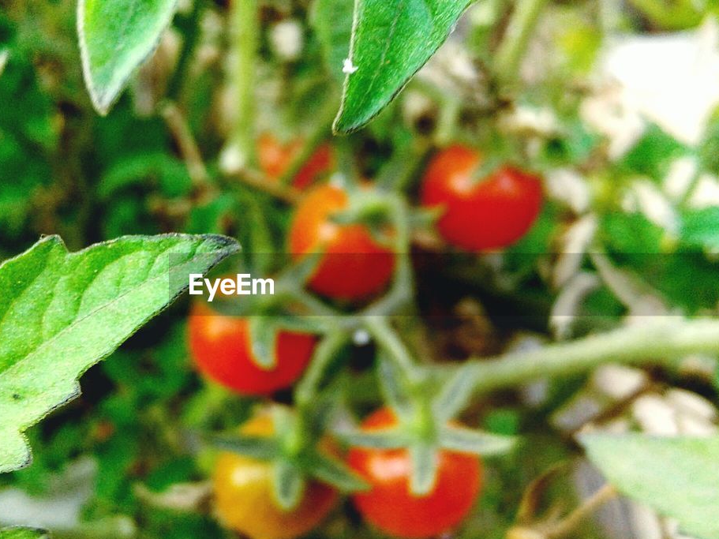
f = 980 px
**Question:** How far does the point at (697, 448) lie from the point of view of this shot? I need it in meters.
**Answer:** 0.132 meters

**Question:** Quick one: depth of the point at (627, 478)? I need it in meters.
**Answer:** 0.133 meters

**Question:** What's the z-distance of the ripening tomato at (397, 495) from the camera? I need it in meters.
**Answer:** 0.195 meters

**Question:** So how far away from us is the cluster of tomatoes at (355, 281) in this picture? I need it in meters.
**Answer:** 0.218 meters

